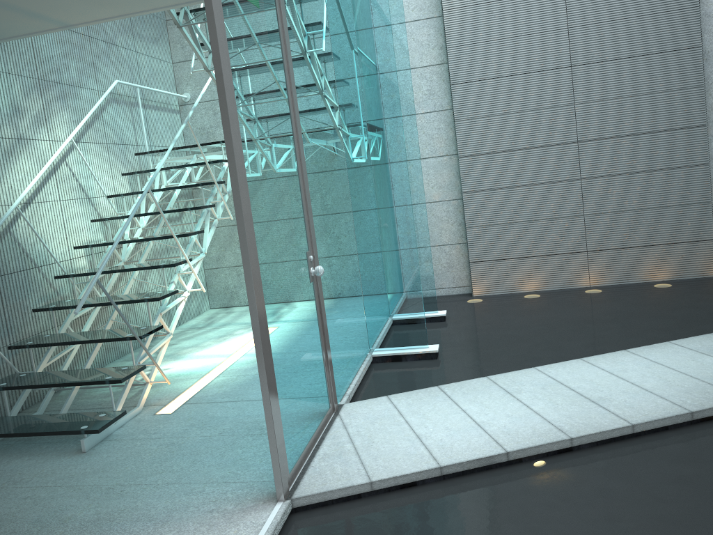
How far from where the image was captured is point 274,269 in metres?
2.38

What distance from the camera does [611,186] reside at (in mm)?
5156

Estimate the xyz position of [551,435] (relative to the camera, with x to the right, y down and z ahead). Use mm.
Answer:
(778, 755, 2459)

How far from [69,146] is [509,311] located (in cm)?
346

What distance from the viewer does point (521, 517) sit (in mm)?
2028

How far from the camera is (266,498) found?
2248 millimetres

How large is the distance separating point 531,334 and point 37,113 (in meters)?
3.56

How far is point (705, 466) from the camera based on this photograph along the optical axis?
2201 mm

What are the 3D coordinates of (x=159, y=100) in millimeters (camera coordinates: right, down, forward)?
(-1795, -1322, 5612)

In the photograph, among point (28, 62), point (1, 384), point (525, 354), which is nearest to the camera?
point (1, 384)

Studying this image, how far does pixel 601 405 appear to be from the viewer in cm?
269

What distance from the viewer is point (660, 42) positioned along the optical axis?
495 centimetres

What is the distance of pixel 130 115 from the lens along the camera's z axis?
512 cm

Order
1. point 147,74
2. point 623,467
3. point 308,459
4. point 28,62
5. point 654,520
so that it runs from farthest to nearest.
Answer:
point 147,74 → point 28,62 → point 308,459 → point 623,467 → point 654,520

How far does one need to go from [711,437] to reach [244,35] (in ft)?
7.77

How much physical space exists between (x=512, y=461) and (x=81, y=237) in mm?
3334

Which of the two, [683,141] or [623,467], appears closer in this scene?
[623,467]

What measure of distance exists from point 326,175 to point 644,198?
3.13m

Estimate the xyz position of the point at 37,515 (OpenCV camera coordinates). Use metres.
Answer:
(-1.21, 1.02, 2.34)

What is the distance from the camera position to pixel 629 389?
2822mm

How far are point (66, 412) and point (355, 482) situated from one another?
71.1 inches

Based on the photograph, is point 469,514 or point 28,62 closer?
point 469,514
